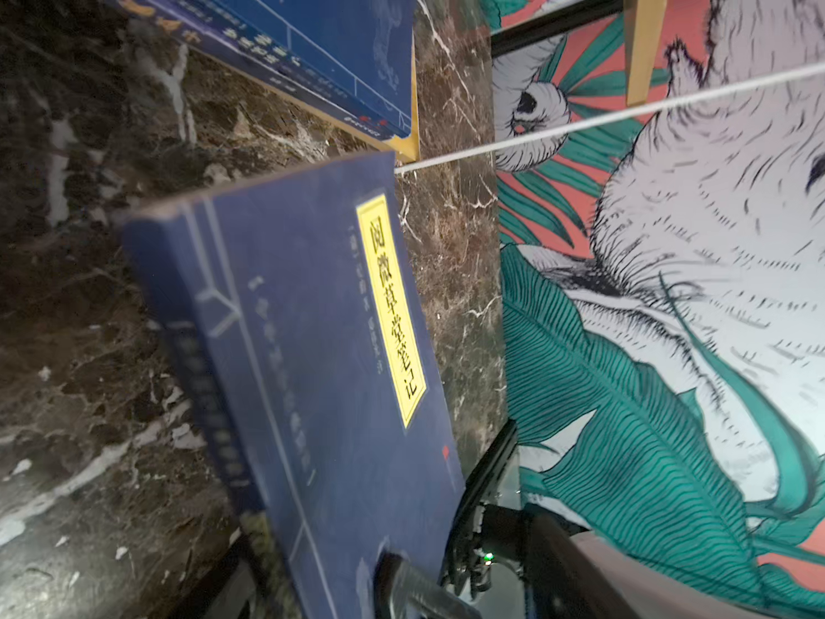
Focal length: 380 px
- Say someone nudges the navy book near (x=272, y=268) straight toward the middle of the picture. Would it slide right or left?
= right
- To set a sponge in the opposite half of the image from the navy book, should the robot put it in the left or right half?
= right
